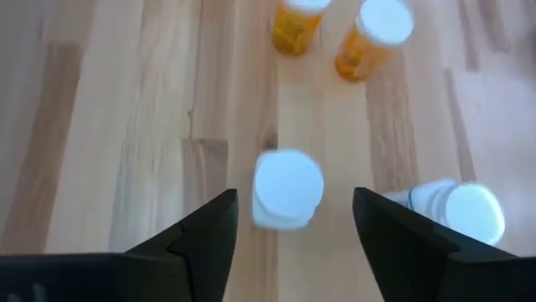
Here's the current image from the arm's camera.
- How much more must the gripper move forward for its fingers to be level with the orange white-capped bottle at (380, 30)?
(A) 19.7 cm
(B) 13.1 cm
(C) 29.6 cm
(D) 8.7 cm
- B
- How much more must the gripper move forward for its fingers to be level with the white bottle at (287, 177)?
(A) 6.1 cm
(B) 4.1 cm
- B
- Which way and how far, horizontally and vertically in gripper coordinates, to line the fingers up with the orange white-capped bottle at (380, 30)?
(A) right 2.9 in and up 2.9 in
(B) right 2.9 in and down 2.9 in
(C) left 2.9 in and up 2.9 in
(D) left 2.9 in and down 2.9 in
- A
